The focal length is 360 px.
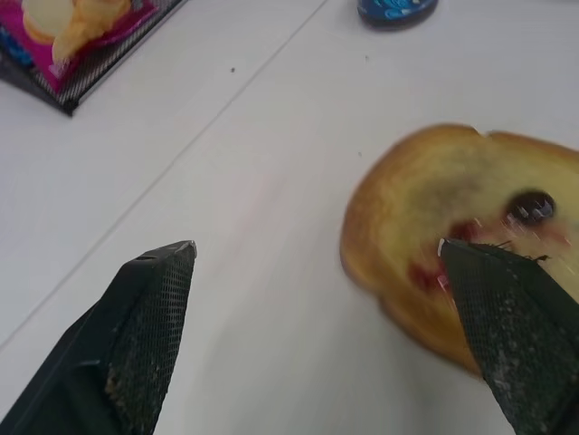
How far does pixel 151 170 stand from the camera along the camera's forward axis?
0.865 feet

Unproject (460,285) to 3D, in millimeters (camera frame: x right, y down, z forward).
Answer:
(43, 16, 90)

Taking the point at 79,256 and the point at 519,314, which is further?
the point at 79,256

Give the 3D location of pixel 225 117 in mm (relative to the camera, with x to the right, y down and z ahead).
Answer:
(-50, -79, 270)

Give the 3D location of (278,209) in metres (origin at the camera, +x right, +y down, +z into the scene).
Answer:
(-0.007, -0.007, 0.208)

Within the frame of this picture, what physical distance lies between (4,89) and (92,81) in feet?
0.479

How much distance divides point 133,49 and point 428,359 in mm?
397

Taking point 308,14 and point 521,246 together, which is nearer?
point 521,246

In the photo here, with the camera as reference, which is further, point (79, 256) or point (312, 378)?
point (79, 256)

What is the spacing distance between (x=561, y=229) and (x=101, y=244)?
25.7 cm

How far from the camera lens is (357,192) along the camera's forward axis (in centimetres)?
17.9

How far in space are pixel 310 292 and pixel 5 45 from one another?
0.379 m

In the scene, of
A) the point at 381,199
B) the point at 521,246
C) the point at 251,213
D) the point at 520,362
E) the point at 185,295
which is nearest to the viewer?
the point at 520,362

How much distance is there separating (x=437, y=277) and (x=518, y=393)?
0.264 feet

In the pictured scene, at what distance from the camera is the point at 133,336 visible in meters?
0.063

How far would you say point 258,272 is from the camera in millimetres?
190

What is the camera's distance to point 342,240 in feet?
0.555

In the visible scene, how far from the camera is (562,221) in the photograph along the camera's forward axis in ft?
0.463

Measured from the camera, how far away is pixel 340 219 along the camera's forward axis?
0.195m

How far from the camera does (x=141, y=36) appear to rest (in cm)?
37.4

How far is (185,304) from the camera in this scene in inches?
3.79

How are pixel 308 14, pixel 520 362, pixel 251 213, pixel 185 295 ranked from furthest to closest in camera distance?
pixel 308 14
pixel 251 213
pixel 185 295
pixel 520 362

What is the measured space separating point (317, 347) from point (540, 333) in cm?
11.2
